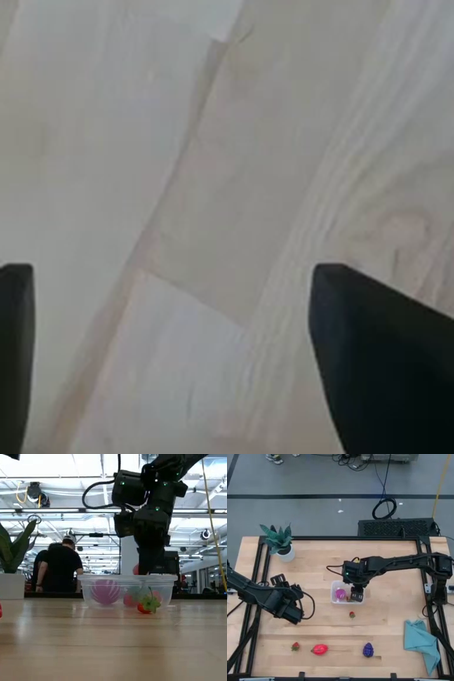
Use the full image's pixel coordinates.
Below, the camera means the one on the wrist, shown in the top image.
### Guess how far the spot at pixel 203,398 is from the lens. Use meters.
0.299 m

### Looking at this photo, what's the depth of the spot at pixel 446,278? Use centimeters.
26.1 cm

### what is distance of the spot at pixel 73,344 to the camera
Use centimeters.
31.8 cm

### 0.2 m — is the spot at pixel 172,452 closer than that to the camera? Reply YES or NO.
NO

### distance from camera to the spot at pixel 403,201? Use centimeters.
26.2 cm

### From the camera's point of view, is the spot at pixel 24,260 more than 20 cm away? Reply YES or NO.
YES

